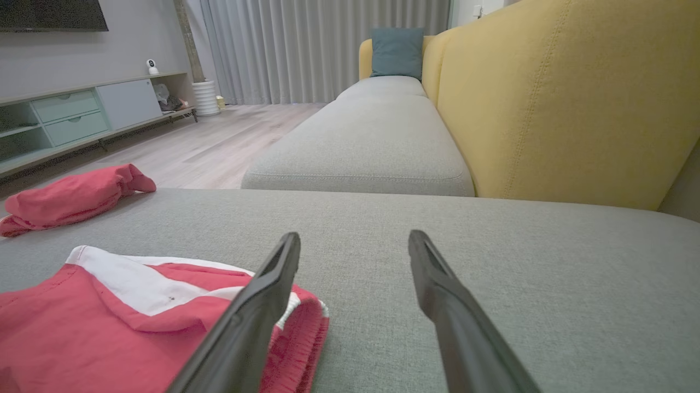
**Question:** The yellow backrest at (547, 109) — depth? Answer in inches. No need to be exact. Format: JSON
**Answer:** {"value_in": 17}

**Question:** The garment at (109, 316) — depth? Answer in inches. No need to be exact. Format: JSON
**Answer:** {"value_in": 8}

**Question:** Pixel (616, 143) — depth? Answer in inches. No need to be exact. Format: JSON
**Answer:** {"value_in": 16}

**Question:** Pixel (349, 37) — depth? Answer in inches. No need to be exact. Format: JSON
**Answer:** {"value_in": 128}

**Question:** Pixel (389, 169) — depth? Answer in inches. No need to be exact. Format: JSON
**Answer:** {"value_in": 23}

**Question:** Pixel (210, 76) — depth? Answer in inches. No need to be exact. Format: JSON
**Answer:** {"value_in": 135}

